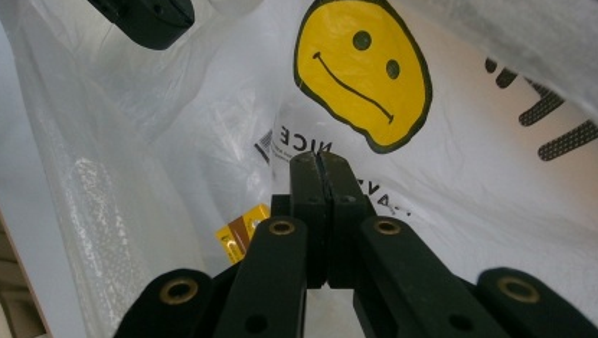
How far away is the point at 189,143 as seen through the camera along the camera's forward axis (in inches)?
14.12

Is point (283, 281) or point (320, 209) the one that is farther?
point (320, 209)

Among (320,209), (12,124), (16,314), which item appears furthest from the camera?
(12,124)

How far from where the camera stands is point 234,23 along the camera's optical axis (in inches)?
15.13

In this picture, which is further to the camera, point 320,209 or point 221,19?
point 221,19

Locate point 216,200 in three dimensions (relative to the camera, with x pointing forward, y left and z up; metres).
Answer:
(0.336, 0.088, -0.034)

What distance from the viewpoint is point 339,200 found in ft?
0.268

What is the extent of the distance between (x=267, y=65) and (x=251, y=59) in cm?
2.3

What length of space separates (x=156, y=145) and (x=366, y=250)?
1.156 feet

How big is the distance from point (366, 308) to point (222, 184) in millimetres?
284

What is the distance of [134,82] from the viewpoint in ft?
1.281

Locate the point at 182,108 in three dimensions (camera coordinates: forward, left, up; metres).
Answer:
(0.372, 0.139, 0.072)

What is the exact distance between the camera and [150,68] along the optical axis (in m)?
0.390

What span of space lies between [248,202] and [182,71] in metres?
0.188

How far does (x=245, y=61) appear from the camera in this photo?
0.374m

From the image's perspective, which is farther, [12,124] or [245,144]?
[12,124]

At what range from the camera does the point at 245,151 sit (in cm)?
34.4

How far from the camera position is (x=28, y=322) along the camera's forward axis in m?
0.340

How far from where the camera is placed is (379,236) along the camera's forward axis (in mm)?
71

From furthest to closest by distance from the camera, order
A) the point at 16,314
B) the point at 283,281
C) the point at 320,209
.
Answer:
the point at 16,314
the point at 320,209
the point at 283,281

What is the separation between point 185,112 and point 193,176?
0.261 ft

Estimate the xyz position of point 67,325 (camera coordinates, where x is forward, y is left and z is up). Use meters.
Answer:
(0.327, 0.244, -0.165)

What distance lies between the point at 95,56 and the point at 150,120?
11.6 cm
